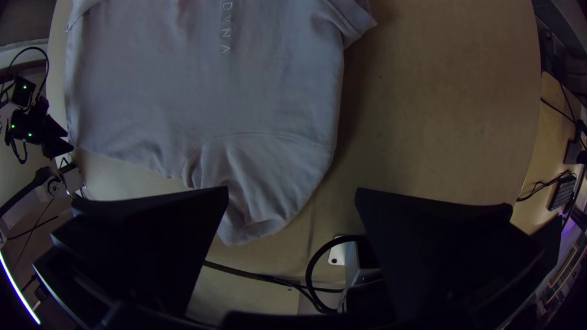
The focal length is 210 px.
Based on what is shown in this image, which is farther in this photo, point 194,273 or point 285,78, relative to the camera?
point 285,78

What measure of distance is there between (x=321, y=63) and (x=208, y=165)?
0.162m

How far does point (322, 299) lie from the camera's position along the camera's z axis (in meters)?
0.273

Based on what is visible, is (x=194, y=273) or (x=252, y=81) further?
(x=252, y=81)

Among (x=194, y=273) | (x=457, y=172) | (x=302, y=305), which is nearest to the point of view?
(x=194, y=273)

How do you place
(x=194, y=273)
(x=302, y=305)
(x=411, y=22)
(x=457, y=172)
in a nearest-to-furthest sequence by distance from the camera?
(x=194, y=273) → (x=411, y=22) → (x=457, y=172) → (x=302, y=305)

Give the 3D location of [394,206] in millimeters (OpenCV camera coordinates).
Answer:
(39, 26, 72)

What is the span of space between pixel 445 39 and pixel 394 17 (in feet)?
0.197

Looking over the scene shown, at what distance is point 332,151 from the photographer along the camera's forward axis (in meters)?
0.192

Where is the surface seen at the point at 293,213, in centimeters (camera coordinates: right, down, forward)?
(0.1, 8.2, 22.2)

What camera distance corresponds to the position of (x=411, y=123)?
184 mm

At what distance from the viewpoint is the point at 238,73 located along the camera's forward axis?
0.638 ft

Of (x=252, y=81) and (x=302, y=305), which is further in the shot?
(x=302, y=305)

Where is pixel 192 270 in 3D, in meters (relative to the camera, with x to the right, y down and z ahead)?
(-0.042, 0.055, 0.069)

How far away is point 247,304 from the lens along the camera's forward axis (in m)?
0.319

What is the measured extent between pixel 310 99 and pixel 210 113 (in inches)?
4.21

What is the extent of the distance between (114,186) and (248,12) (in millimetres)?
385

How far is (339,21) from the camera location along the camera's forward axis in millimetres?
154

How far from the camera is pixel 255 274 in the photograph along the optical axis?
0.921ft

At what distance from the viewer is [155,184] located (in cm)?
25.8

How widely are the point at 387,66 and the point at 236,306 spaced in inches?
19.62

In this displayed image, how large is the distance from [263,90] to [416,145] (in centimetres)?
16.2

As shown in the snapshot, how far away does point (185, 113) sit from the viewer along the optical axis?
0.705 feet
